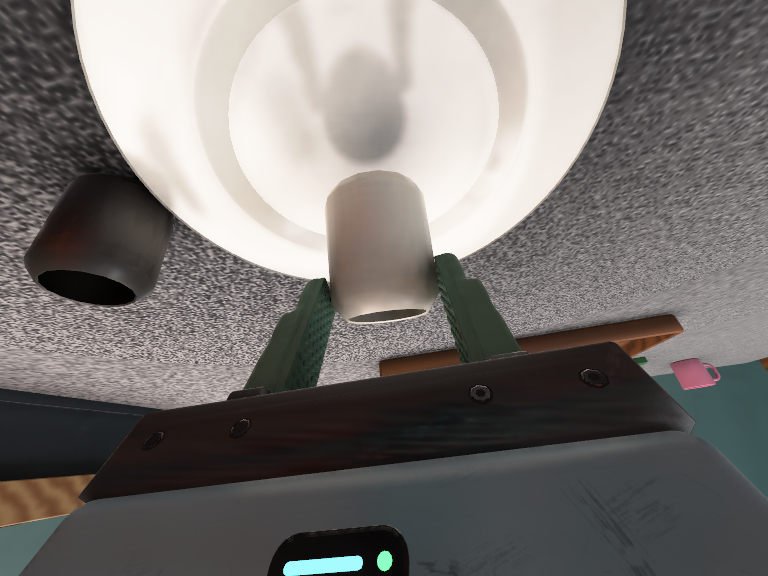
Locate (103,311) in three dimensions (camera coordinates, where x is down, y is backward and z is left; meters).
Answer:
(0.026, -0.319, 0.305)

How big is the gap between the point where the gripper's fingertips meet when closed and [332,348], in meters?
0.377

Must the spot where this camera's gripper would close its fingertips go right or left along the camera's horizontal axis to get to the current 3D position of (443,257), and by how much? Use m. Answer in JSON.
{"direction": "right", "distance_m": 0.029}

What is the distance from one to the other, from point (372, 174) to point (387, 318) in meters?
0.079

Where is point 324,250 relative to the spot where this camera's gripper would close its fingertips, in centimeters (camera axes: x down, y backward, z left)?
(-2.9, -9.4, 4.9)

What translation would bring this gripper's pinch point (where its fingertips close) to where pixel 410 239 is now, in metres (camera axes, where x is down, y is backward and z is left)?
(-0.020, 0.018, -0.013)

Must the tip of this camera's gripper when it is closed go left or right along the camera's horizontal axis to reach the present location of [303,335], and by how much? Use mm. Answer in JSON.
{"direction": "left", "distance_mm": 30}

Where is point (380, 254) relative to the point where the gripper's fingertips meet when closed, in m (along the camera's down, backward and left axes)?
(-0.012, 0.023, 0.001)

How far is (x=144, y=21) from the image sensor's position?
0.361 feet

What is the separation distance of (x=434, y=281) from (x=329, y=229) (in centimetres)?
5.8

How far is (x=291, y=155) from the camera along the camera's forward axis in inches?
6.95

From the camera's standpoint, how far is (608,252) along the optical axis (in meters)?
0.324

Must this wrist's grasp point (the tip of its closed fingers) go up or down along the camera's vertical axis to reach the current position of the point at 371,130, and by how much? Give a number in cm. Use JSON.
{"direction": "up", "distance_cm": 8.8}

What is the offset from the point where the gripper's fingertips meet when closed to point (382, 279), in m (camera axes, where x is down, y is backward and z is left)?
(-0.001, 0.025, 0.000)

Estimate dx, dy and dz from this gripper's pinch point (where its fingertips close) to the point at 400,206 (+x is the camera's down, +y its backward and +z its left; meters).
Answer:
(-0.036, 0.015, -0.008)

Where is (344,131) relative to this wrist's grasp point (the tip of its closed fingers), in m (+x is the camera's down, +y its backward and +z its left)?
(-0.087, -0.014, 0.022)

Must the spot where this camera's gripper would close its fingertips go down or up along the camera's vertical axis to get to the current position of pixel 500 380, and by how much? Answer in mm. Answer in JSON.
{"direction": "down", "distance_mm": 21}

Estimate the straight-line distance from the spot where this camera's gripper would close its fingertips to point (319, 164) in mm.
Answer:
90

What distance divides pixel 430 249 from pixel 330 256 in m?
0.050

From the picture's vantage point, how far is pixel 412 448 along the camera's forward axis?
1.99 inches
